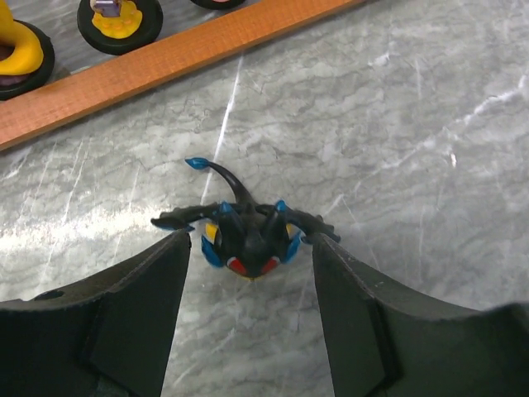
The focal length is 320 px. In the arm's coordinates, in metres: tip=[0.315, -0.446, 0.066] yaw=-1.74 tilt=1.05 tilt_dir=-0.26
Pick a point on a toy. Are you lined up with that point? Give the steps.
Toy: pixel (250, 237)
Spot straight below the gripper: (250, 239)
Gap right in the picture ~ -0.001 m
Gap up in the picture ~ 0.001 m
Picture right, in the arm's axes = (cos(yaw), sin(yaw)) = (cos(-1.74), sin(-1.74)) = (-0.168, -0.986)
Picture up, in the arm's axes = (-sin(yaw), cos(yaw)) = (0.986, -0.168)
Move = gap right * picture right + gap up * picture up = -0.001 * (-0.168, -0.986) + 0.001 * (0.986, -0.168) = (0.001, 0.001) m
New position = tip + move = (0.315, -0.446) + (0.001, 0.001) = (0.316, -0.445) m
Length of the move = sqrt(0.001**2 + 0.001**2) = 0.001 m
Lined up (within 0.02 m)? 0.001 < 0.02, so yes
